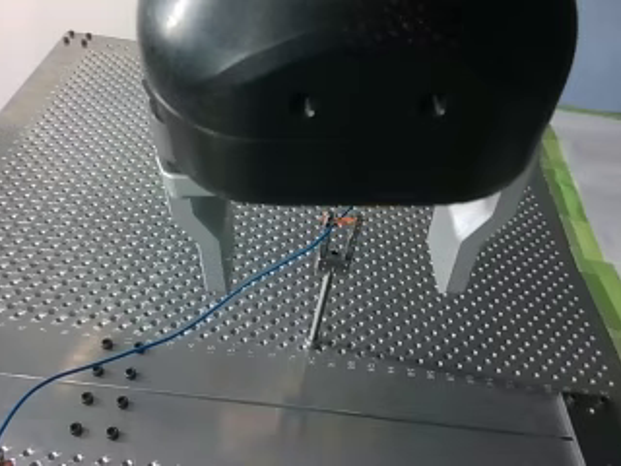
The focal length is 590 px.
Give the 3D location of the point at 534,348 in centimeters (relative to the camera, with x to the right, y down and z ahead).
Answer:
(23.8, 12.3, 63.5)

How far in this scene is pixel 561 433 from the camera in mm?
557

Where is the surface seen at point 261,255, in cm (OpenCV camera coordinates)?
(-5.8, 2.6, 68.3)

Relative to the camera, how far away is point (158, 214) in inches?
27.94

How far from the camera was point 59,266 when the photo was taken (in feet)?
2.037

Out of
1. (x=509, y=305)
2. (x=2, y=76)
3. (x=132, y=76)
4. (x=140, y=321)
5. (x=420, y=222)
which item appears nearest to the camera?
(x=140, y=321)

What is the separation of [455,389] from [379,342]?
8.6 centimetres

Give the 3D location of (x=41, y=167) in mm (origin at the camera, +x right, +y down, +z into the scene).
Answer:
(-341, -83, 743)

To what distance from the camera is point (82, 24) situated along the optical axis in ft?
4.795

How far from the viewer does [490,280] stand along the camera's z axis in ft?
2.325

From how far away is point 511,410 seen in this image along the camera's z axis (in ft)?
1.869

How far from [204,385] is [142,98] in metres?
0.538

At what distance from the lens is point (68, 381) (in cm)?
51.7

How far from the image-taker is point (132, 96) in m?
0.915

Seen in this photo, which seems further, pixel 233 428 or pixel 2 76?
pixel 2 76

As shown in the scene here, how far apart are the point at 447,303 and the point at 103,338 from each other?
36.9 cm

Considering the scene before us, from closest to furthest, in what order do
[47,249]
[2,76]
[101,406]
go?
[101,406]
[47,249]
[2,76]

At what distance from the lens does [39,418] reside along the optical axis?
1.599 feet

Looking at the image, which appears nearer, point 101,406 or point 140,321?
point 101,406

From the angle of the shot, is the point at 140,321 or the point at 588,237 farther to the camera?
the point at 588,237

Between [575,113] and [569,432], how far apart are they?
0.717 m

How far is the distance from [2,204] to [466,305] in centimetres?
54.8

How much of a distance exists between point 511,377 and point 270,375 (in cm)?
24.5
